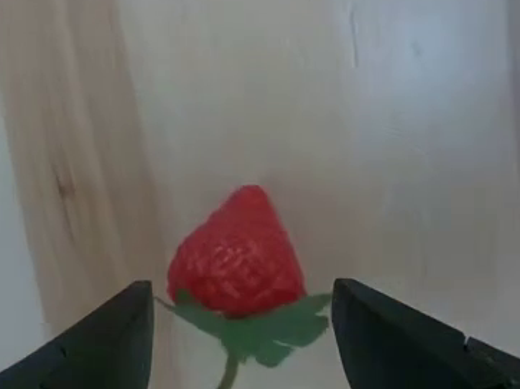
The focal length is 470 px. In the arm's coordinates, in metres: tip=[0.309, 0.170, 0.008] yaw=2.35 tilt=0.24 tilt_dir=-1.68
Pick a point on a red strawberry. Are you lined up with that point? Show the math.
Red strawberry: pixel (234, 266)
Spot straight below the gripper: (244, 295)
Gap right in the picture ~ -0.002 m
Gap up in the picture ~ 0.009 m
Picture right, in the arm's axes = (cos(yaw), sin(yaw)) = (cos(2.35), sin(2.35)) = (-0.703, 0.711)
Picture up, in the arm's axes = (-sin(yaw), cos(yaw)) = (-0.711, -0.703)
Move = gap right * picture right + gap up * picture up = -0.002 * (-0.703, 0.711) + 0.009 * (-0.711, -0.703) = (-0.005, -0.008) m
Target = tip + move = (0.309, 0.170) + (-0.005, -0.008) = (0.304, 0.162) m
Length of the move = sqrt((-0.005)**2 + (-0.008)**2) = 0.009 m
Lined up (within 0.02 m)? 0.009 < 0.02, so yes
